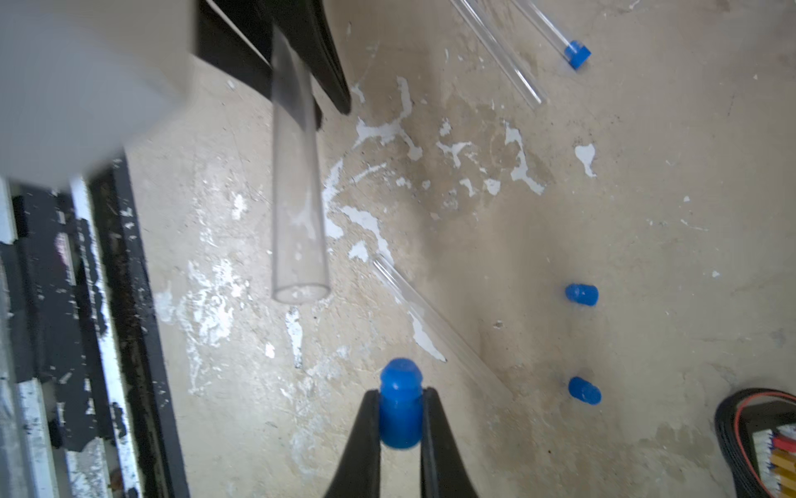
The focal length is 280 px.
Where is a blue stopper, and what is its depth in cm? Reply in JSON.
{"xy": [401, 416], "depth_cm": 8.4}
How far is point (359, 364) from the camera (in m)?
0.217
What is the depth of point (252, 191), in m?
0.220
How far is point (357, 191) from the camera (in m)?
0.230
